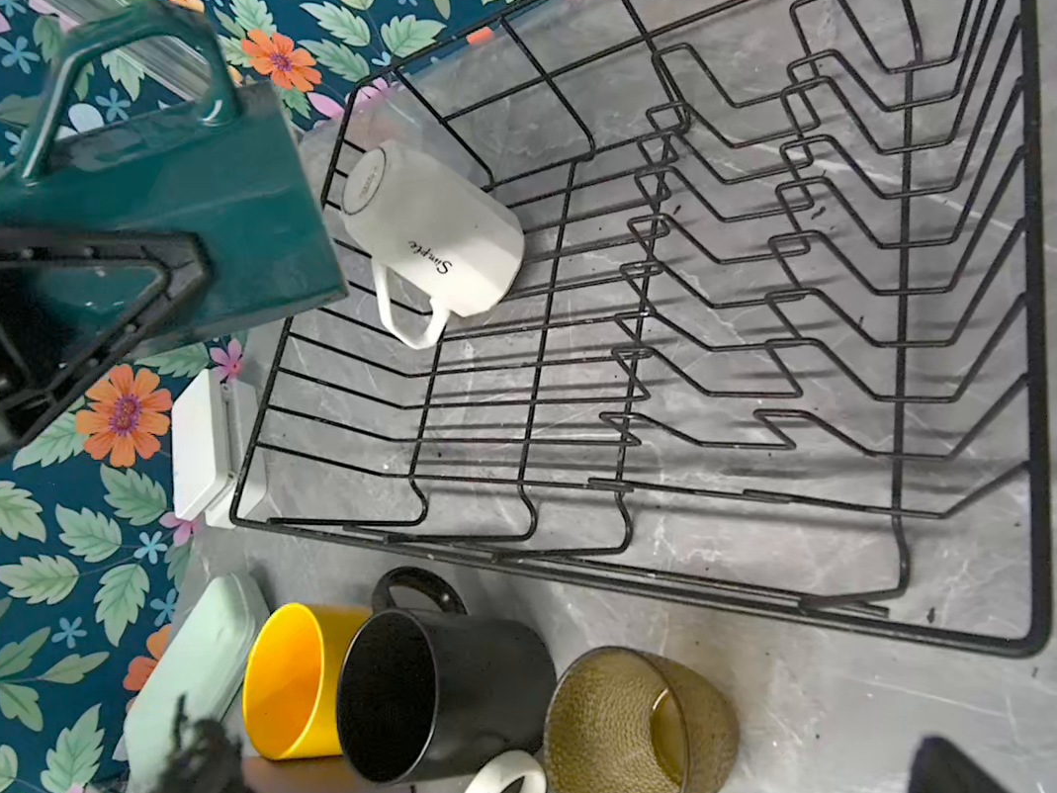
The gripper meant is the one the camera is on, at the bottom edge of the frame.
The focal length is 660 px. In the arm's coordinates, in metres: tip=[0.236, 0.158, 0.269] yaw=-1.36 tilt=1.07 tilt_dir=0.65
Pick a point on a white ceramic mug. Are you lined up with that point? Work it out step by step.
White ceramic mug: at (436, 230)
Going straight down, the gripper lands at: (935, 743)
Error right in the picture ≈ -0.209 m
Error up in the picture ≈ 0.280 m
Picture right, in the arm's axes = (cos(yaw), sin(yaw)) = (cos(-1.36), sin(-1.36)) = (0.209, -0.978)
Picture up, in the arm's axes = (-sin(yaw), cos(yaw)) = (0.978, 0.209)
Move = error right × picture right + error up × picture up = -0.209 × (0.209, -0.978) + 0.280 × (0.978, 0.209) = (0.230, 0.263) m
Goal = tip + move = (0.236, 0.158) + (0.230, 0.263) = (0.466, 0.421) m
Distance to move = √(0.230² + 0.263²) = 0.349 m
Lined up (within 0.02 m)? 0.349 ≥ 0.02, so no
